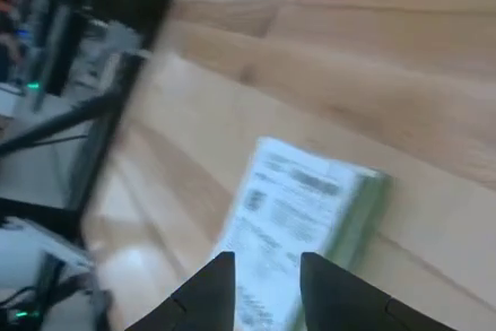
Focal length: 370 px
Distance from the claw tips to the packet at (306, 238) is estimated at 9.5 centimeters.
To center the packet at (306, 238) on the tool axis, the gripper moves 2.8 centimeters to the right and 3.3 centimeters down.
